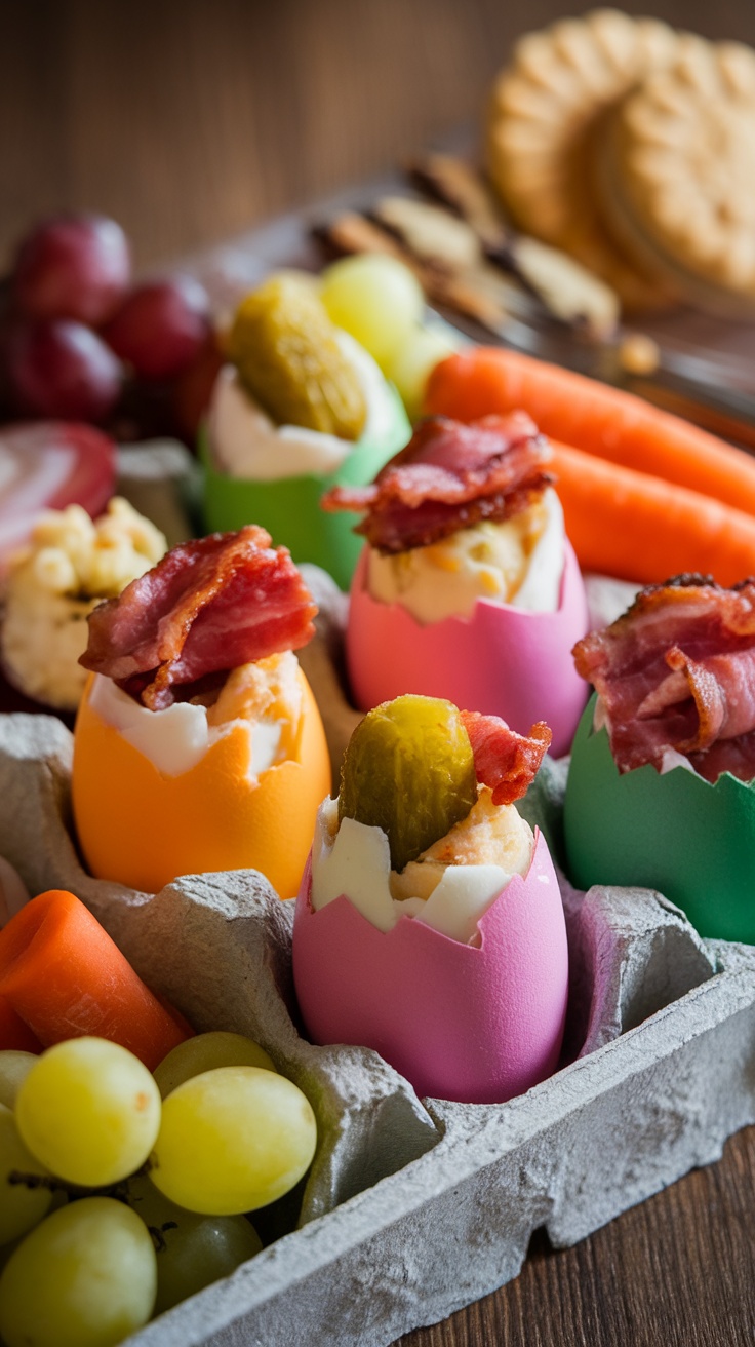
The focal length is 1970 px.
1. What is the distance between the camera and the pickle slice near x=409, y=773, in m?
Estimated at 0.295 m.
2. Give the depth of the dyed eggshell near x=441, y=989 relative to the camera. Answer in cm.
The dyed eggshell near x=441, y=989 sits about 30.2 cm away.
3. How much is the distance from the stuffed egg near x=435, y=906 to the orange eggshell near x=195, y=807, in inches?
~2.1 in
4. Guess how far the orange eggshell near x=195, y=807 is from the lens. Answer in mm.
Depth: 333 mm.
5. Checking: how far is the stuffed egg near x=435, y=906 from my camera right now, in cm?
Estimated at 29.7 cm.
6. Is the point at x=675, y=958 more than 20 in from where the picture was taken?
no
